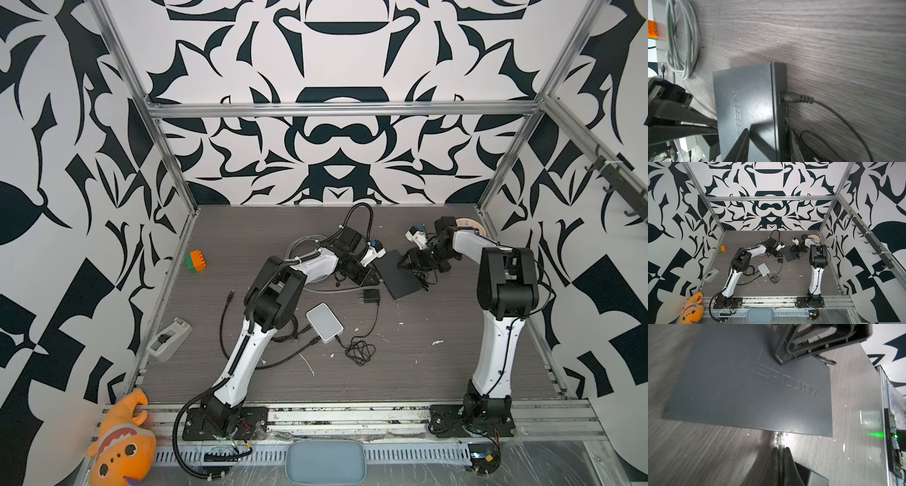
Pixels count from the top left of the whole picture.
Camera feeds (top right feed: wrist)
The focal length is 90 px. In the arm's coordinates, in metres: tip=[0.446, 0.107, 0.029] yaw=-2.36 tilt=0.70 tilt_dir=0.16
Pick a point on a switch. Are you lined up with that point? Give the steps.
Switch: pixel (745, 105)
Spot straight below the gripper: (770, 133)
Offset right in the image ≈ -0.021 m
Offset up in the image ≈ 0.028 m
Image right, in the arm's axes = (cos(yaw), sin(yaw)) = (cos(-2.36), sin(-2.36)) = (-0.710, -0.704)
Image up, in the arm's axes = (-sin(yaw), cos(yaw)) = (0.704, -0.710)
Move = offset right × image right + offset up × image up = -0.021 × (-0.710, -0.704) + 0.028 × (0.704, -0.710) = (0.035, -0.005) m
New position = tip + move = (0.446, 0.107) + (0.035, -0.005) = (0.481, 0.102) m
Distance to move = √(0.035² + (-0.005)²) = 0.035 m
Lined up (within 0.02 m)? 0.035 ≥ 0.02, so no
